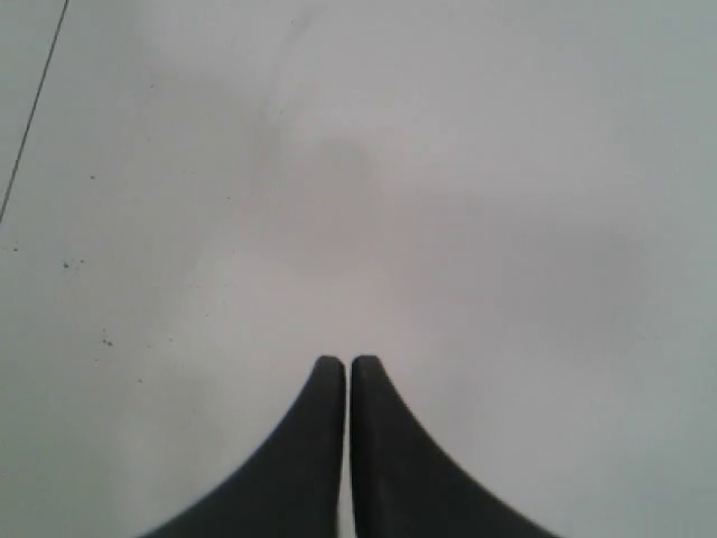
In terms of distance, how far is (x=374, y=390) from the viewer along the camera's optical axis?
10.0 cm

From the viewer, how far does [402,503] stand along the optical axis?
0.214ft

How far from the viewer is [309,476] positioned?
72mm

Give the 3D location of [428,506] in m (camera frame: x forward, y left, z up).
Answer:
(0.065, -0.008, -0.031)

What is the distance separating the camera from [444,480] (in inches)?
2.83

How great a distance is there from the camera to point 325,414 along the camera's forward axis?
0.089 m

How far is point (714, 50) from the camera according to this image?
335 millimetres

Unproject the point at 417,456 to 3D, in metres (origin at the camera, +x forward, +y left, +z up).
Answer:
(0.078, -0.008, -0.030)

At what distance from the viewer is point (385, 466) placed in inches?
2.93

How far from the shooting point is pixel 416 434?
84 millimetres

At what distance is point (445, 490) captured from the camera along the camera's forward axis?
6.9 cm

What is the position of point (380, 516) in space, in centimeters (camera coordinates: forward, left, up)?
(6.3, -0.3, -3.1)
